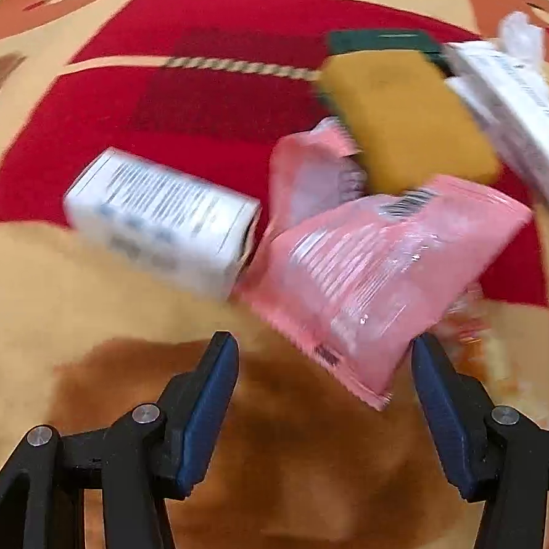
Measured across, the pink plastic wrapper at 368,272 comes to 53 mm.
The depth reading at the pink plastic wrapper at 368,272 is 123 mm.
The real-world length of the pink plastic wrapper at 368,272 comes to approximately 84 mm.
